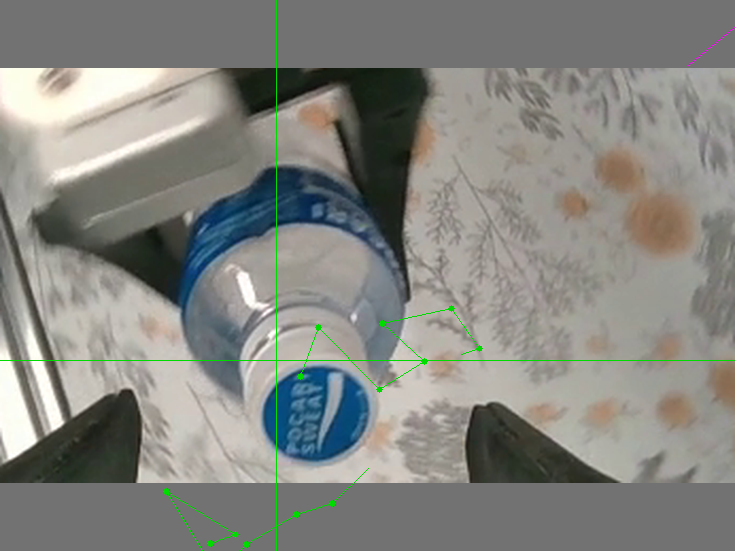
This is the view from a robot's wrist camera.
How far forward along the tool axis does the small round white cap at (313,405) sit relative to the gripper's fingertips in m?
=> 0.023 metres.
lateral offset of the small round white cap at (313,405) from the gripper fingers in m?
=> Maybe 0.002 metres to the right.
